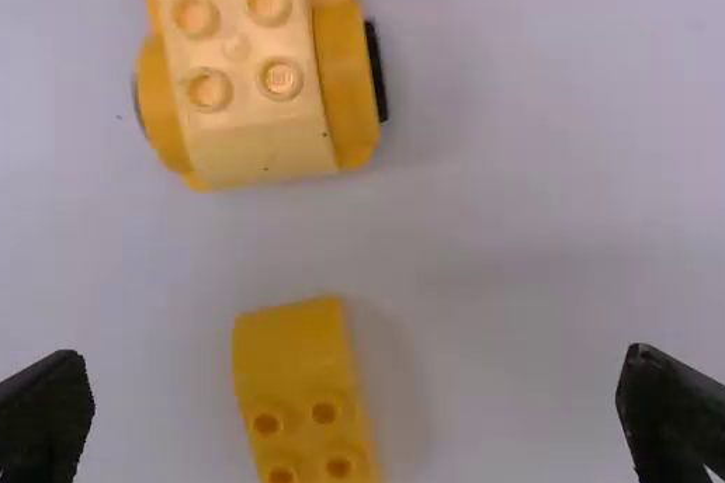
In the wrist view, the vertical jog that puts the tool tip in line with the small four-stud yellow block is 4.5 centimetres down.
Compared with the fingertips, the small four-stud yellow block sits off to the side by 1.2 centimetres to the left.
